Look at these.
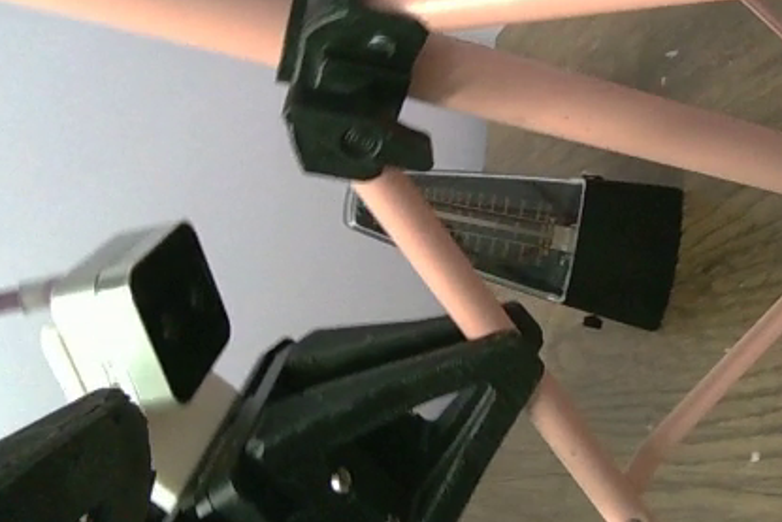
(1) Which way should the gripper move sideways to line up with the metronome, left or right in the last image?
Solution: Right
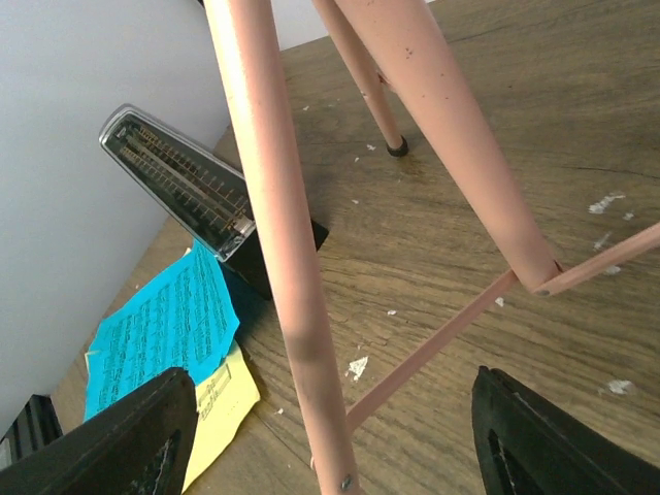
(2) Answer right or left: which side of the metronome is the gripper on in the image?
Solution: Right
